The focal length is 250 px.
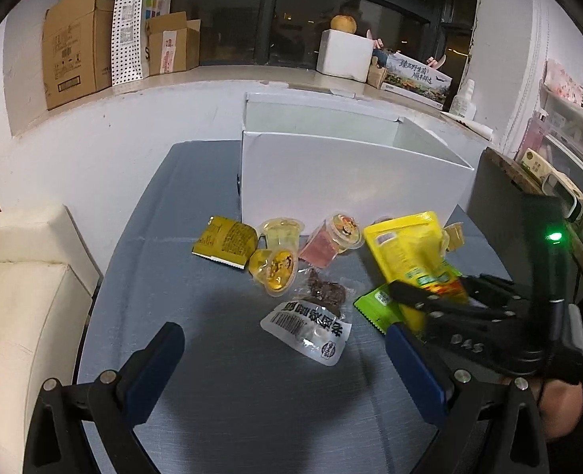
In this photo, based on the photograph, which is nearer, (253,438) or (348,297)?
(253,438)

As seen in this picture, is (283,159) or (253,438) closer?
(253,438)

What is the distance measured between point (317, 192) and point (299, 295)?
103 millimetres

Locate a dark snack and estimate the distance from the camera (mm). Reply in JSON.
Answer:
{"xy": [325, 291], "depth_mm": 214}

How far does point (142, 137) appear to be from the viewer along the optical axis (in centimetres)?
42.3

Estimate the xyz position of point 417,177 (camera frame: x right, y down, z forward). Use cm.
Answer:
(14.0, -6.8, 24.2)

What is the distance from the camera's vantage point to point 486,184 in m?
0.637

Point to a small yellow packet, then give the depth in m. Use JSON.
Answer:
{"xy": [227, 240], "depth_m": 0.223}

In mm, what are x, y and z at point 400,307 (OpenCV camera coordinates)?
(96, 61, 195)

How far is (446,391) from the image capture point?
0.179 ft

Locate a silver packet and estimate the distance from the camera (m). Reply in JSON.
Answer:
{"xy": [311, 331], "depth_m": 0.184}

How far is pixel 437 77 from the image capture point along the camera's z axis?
646 mm

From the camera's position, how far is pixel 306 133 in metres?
0.393

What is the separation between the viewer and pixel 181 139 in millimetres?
450

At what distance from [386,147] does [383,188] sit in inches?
1.99

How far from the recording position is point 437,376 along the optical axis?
6.3cm

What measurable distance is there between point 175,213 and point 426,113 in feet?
1.989

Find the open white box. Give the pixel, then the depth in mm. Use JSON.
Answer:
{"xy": [346, 172], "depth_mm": 229}

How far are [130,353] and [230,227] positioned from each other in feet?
0.490

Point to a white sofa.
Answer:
(16, 296)

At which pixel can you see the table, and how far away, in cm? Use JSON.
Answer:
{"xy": [152, 256], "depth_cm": 23.0}

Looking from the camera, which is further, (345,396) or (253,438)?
(345,396)

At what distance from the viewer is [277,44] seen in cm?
75.3
